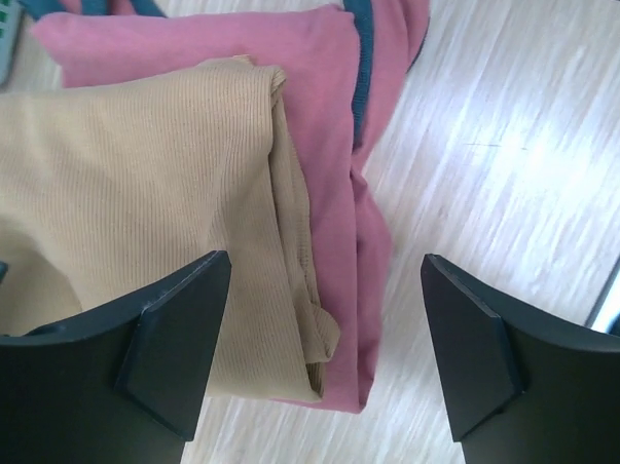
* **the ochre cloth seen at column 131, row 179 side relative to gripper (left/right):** left
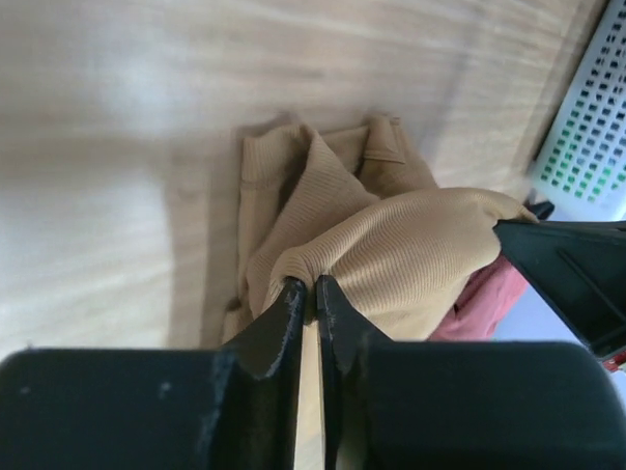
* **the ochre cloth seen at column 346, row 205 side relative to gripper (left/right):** right
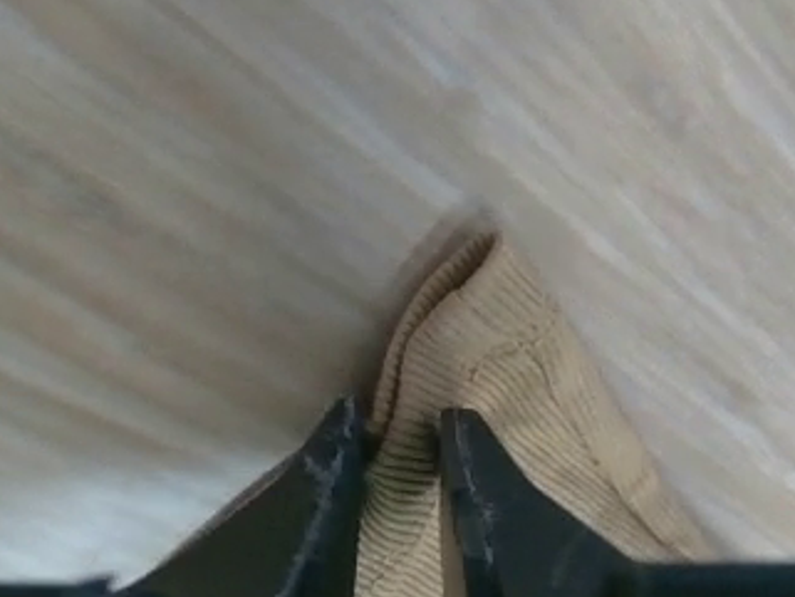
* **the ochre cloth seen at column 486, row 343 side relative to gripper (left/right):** right
